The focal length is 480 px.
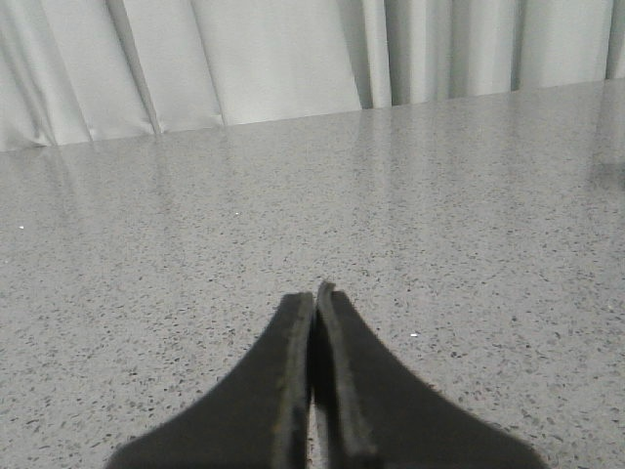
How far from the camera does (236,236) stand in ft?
1.15

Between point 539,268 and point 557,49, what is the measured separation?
536 millimetres

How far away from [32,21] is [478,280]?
0.61m

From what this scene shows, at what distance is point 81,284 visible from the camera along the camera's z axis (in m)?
0.31

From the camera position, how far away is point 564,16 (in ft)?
2.19

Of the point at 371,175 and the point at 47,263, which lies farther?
the point at 371,175

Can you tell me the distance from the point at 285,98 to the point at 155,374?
1.627 ft

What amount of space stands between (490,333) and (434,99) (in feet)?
1.75

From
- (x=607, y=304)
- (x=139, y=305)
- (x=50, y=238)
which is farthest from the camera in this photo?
(x=50, y=238)

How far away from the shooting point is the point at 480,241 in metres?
0.31

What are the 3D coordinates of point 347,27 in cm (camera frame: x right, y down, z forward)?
(4.5, -24.6, 64.1)

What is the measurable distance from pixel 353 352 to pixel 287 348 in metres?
0.01

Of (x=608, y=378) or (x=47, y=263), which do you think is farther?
(x=47, y=263)

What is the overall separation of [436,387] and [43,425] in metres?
0.17

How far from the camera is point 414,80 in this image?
687mm

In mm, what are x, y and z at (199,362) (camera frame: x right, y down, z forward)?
(-54, 72, 230)

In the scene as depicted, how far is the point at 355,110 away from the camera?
0.67m

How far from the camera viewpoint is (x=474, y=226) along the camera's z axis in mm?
327

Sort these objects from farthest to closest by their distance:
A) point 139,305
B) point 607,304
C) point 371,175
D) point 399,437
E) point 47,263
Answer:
point 371,175 > point 47,263 > point 139,305 > point 607,304 > point 399,437

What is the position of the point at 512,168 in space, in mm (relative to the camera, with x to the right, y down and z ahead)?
(172, -38, 415)

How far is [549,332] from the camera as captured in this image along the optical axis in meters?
0.22

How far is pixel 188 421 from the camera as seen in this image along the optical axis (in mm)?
65

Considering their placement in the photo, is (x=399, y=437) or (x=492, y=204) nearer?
(x=399, y=437)
